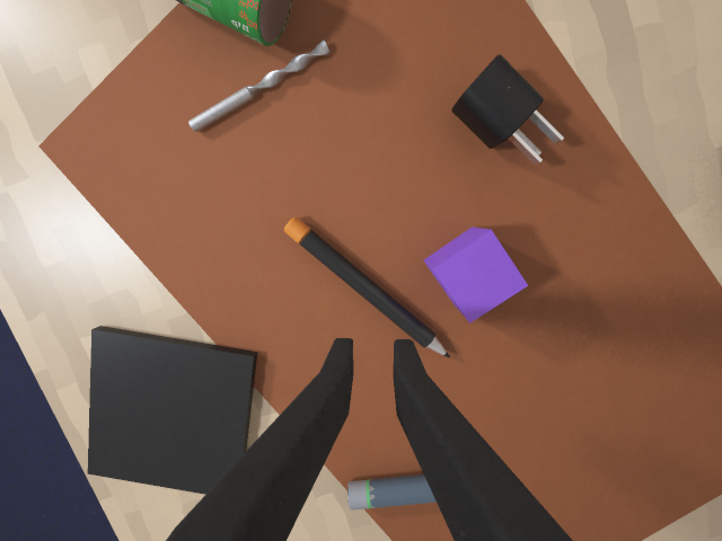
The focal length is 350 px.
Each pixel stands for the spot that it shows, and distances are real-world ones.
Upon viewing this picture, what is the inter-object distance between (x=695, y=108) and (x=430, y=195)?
0.14 m

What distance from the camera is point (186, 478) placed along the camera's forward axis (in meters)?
0.21

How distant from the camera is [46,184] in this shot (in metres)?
0.19

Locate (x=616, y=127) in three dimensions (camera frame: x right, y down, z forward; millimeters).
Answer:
(128, -71, 173)

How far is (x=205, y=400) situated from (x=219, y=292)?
6.3 cm

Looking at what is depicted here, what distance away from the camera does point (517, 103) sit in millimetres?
148

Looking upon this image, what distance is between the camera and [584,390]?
19.6 centimetres

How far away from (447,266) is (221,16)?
0.15 meters

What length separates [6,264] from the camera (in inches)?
7.81

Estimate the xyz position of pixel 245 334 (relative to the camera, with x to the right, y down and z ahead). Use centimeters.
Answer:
(-6.6, 3.7, 19.9)

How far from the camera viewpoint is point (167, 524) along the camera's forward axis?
22.2 cm

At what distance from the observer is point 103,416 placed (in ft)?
0.67

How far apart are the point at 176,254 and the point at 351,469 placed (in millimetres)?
163

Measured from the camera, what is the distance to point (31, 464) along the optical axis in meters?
1.18

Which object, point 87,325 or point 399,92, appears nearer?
point 399,92

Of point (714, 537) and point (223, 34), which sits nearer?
point (223, 34)

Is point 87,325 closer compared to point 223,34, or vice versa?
point 223,34
